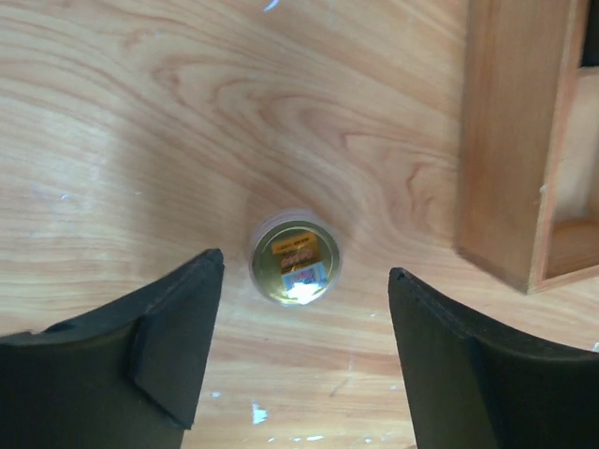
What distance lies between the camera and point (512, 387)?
0.197 feet

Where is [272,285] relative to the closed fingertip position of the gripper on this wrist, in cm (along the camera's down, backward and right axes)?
(0.4, 1.0, -1.2)

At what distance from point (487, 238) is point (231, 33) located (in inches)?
5.58

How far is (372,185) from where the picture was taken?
17.0 cm

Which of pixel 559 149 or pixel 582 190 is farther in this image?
pixel 582 190

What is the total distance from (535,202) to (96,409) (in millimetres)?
155

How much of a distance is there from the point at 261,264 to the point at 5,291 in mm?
99

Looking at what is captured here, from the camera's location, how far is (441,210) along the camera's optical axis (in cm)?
18.6

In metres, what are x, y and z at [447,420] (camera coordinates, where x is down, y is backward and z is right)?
(0.047, -0.088, 0.035)

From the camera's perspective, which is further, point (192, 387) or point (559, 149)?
point (559, 149)

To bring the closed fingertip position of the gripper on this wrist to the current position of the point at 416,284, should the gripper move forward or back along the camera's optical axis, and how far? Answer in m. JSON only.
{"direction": "back", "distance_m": 0.028}

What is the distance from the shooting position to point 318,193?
0.16 metres

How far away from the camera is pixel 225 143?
0.14 m

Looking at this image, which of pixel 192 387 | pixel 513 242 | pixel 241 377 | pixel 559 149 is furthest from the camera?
pixel 241 377

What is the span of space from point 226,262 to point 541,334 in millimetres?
218

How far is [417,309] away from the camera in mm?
113

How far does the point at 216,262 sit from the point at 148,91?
0.07 metres

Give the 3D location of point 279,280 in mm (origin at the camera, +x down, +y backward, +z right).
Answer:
(20, -140, -10)

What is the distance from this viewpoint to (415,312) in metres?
0.12

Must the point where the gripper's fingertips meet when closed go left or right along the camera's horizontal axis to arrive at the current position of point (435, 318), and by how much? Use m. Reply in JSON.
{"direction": "right", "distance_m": 0.035}

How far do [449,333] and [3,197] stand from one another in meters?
0.15

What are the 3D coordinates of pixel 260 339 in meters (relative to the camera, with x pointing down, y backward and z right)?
(0.054, -0.178, -0.022)

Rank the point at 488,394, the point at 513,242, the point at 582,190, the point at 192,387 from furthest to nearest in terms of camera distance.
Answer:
the point at 582,190, the point at 513,242, the point at 192,387, the point at 488,394

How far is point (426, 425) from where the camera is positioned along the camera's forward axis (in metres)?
0.10

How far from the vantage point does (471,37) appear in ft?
0.52

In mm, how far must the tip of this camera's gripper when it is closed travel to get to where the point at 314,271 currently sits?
9

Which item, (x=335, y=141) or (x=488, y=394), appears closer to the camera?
(x=488, y=394)
